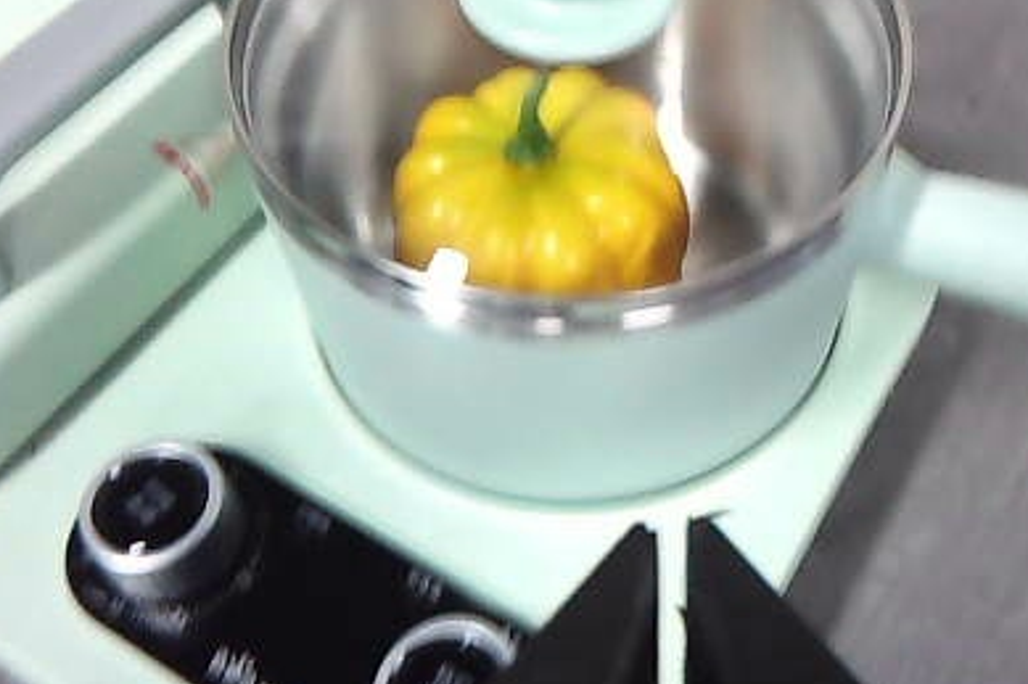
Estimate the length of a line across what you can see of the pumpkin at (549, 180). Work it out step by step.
True size ~ 7.4 cm
Endpoints: (395, 180), (677, 180)
Size in pixels = 677 - 395 = 282 px
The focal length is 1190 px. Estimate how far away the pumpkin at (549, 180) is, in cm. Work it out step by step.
Depth = focal length * true size / size in pixels = 1190 * 7.4 / 282 = 31.2 cm
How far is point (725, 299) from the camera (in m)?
0.246
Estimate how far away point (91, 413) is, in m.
0.317
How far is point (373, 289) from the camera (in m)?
0.245
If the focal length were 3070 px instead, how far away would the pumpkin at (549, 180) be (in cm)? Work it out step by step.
Depth = focal length * true size / size in pixels = 3070 * 7.4 / 282 = 80.6 cm
